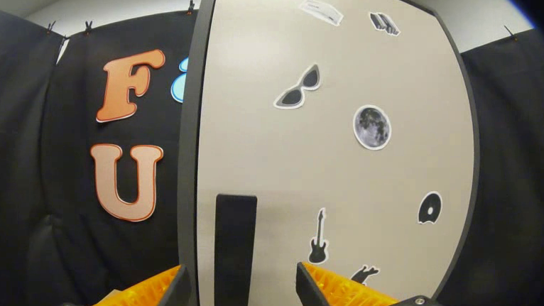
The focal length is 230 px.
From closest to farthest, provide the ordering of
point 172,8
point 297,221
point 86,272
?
point 297,221 < point 86,272 < point 172,8

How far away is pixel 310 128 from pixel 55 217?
1.049 m

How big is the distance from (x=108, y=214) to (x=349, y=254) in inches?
32.93

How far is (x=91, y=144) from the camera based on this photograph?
0.685 meters

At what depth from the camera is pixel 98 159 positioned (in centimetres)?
68.5

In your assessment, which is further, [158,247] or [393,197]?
[158,247]

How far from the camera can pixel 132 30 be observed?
0.739 metres

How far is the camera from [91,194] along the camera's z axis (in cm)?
67.2

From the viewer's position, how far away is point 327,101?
0.223 meters

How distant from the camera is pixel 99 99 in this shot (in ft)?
2.295

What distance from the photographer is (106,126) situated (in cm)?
69.6

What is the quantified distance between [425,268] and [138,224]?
2.724 ft

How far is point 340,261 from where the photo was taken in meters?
0.215

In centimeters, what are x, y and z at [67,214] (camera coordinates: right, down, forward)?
(-81.9, 27.2, 63.6)

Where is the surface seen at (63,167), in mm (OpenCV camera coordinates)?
(-827, 44, 655)

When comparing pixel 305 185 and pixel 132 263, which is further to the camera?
pixel 132 263

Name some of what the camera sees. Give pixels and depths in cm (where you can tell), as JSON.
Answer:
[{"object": "shoe cabinet", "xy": [333, 175]}, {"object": "moon", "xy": [371, 127]}, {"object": "guitar", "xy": [319, 238], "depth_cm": 21.4}, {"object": "dark vertical handle", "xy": [234, 258]}]

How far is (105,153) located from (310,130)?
79.0 centimetres
